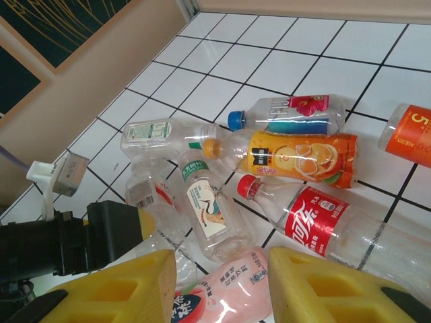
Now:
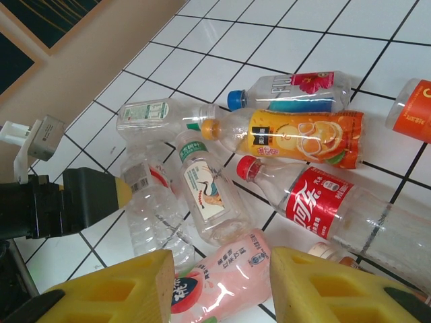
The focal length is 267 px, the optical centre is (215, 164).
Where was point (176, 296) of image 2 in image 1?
[180, 313]
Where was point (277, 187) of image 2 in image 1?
[276, 205]
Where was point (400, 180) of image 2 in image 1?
[393, 198]
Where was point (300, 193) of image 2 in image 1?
[298, 212]
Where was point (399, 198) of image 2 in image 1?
[392, 216]
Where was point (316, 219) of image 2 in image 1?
[314, 238]
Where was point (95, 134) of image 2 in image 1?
[99, 151]
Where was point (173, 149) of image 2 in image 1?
[175, 166]
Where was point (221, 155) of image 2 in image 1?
[221, 173]
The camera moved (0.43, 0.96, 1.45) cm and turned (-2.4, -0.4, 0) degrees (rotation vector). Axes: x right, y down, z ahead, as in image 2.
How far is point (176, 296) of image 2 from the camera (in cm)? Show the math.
Same point in image 1: (180, 313)
Lens distortion: small
Without the rotation = (180, 313) rotated by (2.4, 0.4, 0) degrees = (183, 299)
Shift in x = 183 - 176 = 7 px, too small to triangulate
Depth ≈ 25.5 cm
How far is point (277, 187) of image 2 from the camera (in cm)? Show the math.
Same point in image 1: (276, 205)
Lens distortion: small
Without the rotation = (276, 205) rotated by (2.4, 0.4, 0) degrees = (278, 194)
Shift in y = 194 - 187 = 7 px, too small to triangulate
Depth ≈ 28.0 cm
